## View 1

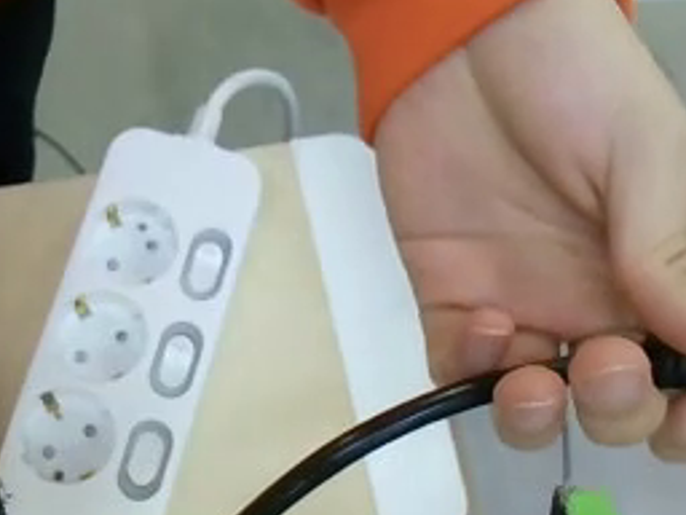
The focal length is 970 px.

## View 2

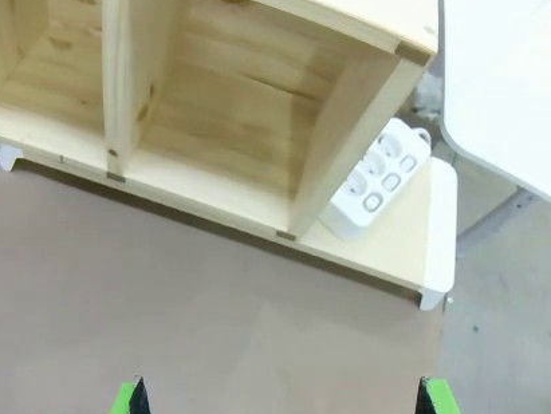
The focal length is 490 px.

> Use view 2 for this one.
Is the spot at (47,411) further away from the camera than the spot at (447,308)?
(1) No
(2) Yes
1
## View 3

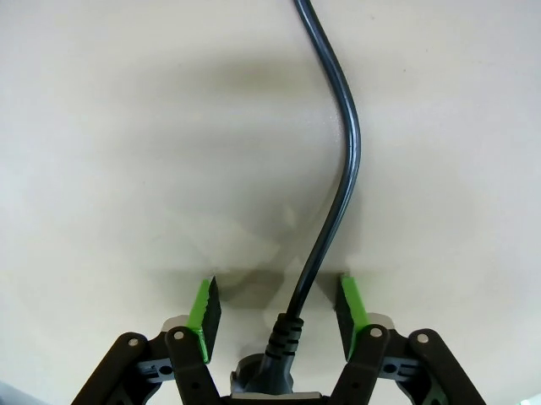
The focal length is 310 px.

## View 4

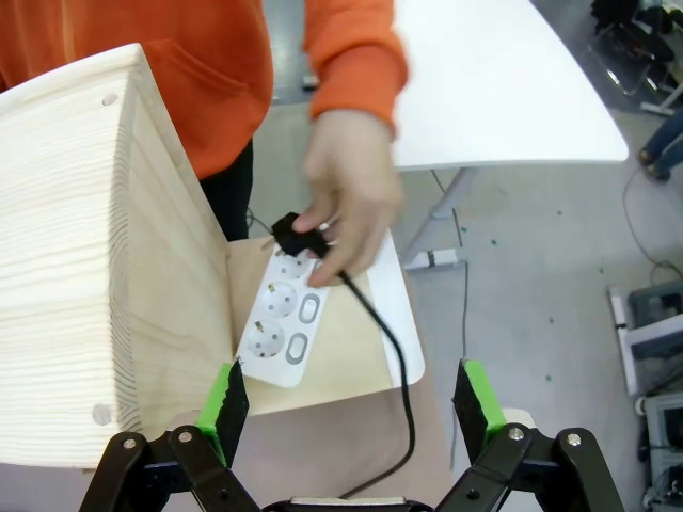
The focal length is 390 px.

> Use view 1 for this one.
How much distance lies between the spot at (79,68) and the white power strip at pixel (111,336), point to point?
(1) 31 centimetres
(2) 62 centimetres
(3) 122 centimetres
3
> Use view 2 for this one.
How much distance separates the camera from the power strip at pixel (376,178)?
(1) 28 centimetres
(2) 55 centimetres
2
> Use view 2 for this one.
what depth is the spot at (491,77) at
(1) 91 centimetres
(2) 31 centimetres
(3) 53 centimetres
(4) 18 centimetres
1
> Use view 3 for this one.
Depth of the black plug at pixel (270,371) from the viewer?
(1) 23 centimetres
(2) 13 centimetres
2
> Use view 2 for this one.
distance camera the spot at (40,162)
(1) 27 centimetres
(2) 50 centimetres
2
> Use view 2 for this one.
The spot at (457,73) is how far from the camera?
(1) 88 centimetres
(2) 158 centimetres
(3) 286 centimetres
1
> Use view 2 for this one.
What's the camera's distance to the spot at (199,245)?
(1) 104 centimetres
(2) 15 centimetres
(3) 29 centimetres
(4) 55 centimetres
4
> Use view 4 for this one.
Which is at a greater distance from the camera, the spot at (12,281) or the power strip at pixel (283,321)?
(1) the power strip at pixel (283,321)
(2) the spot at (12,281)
1
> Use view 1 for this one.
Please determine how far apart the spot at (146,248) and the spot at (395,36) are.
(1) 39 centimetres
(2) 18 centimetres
2
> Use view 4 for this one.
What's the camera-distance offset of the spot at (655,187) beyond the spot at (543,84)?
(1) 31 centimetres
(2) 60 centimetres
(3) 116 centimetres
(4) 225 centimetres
3
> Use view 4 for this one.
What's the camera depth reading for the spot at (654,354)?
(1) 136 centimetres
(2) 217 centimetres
1
